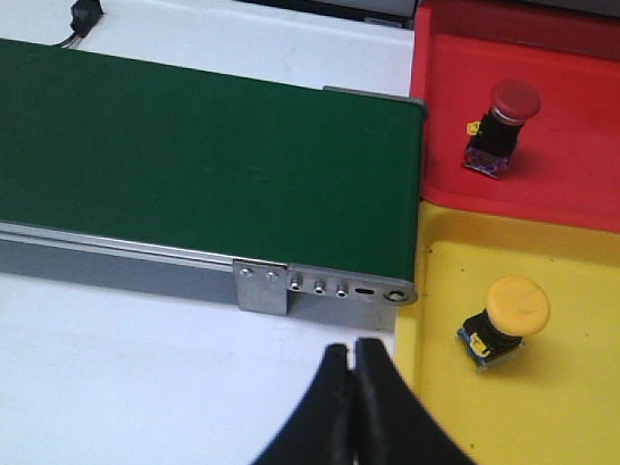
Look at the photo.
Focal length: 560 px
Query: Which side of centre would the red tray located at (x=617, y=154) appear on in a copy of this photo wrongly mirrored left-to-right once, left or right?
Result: left
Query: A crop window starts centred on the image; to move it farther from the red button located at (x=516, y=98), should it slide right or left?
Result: left
